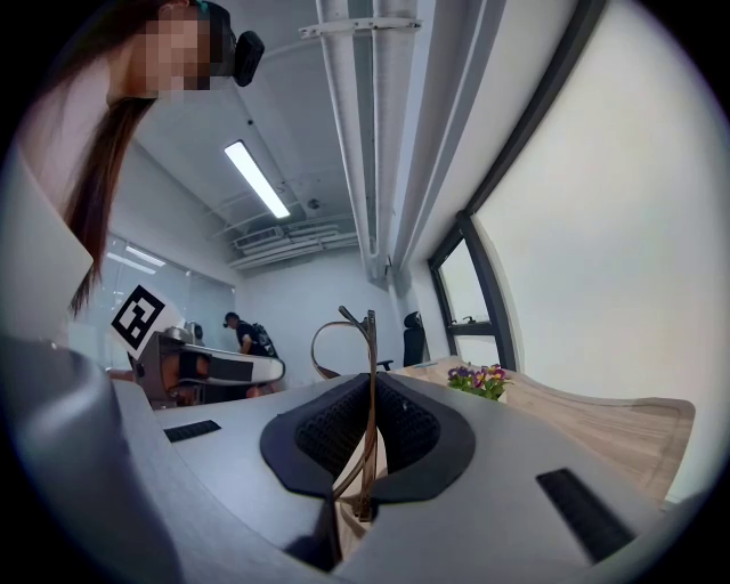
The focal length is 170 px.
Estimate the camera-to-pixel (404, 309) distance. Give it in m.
2.65 m.

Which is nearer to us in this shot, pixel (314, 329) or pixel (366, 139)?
Pixel (366, 139).

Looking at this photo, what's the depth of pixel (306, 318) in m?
3.02 m.

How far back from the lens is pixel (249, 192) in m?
2.15 m.

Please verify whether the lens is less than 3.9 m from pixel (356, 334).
Yes.

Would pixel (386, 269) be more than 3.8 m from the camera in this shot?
No.

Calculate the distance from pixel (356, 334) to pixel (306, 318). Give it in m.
0.97 m.

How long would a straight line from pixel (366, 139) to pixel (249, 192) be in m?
1.94 m.

